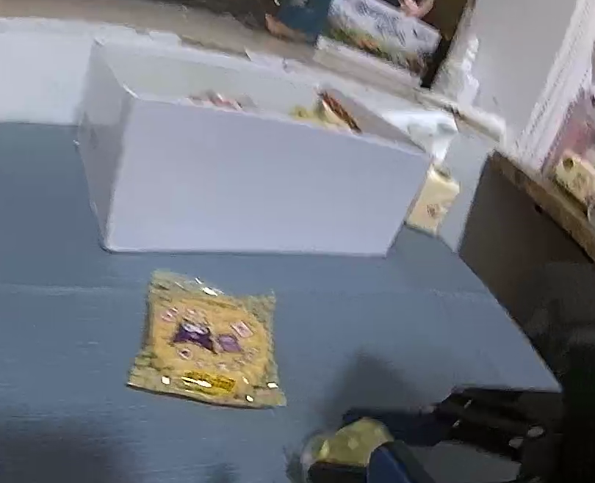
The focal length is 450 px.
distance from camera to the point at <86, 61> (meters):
0.45
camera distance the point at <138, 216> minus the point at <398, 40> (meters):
-0.65
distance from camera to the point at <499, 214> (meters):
0.94
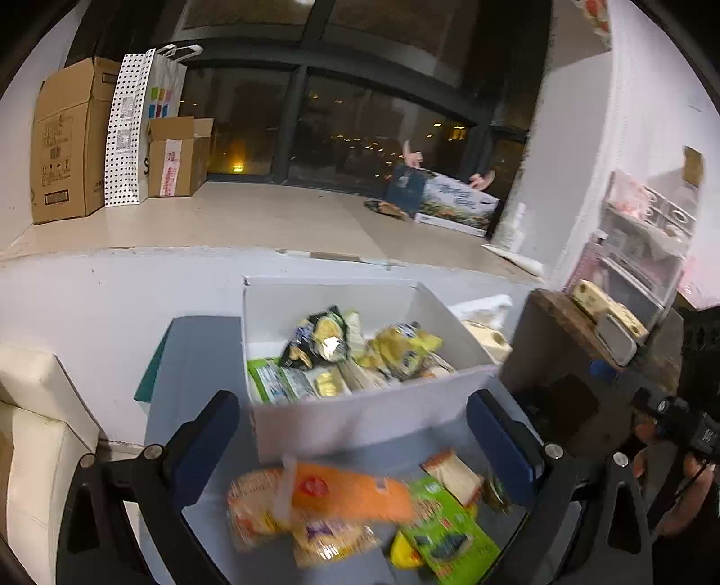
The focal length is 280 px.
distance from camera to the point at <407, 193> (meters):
0.81
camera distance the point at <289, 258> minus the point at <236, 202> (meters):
-0.16
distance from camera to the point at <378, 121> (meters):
0.79
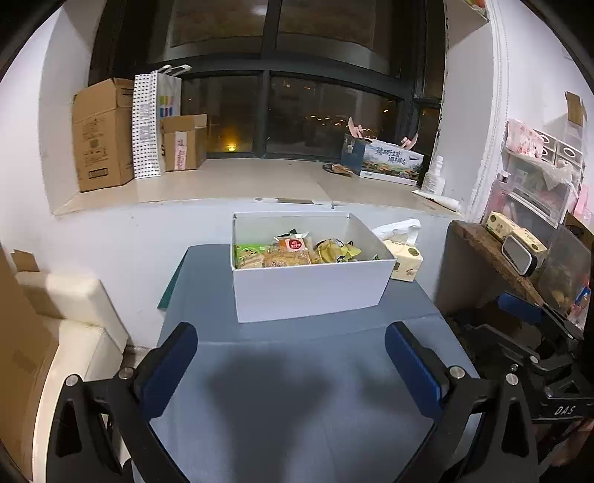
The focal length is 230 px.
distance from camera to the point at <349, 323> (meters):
0.40
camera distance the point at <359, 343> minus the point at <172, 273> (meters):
-0.25
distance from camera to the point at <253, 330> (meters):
0.37
